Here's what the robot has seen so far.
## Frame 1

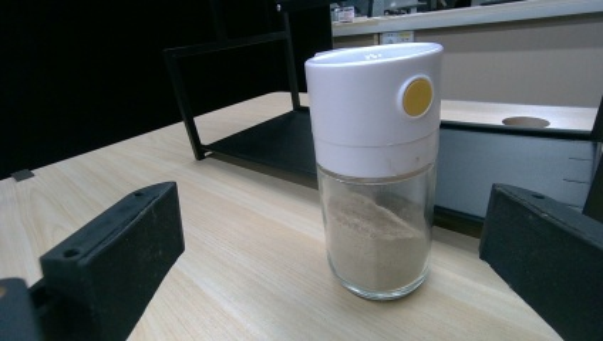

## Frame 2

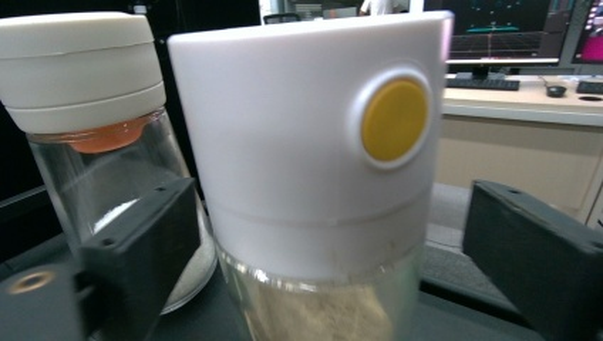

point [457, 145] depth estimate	1404 millimetres.
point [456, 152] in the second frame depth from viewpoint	1420 millimetres.
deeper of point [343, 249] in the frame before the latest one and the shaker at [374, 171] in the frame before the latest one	Point [343, 249] in the frame before the latest one.
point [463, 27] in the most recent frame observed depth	2623 millimetres.
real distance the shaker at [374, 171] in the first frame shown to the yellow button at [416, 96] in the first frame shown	37 millimetres.
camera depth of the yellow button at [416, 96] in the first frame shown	130 millimetres.
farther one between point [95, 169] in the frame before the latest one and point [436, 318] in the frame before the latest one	Point [95, 169] in the frame before the latest one.
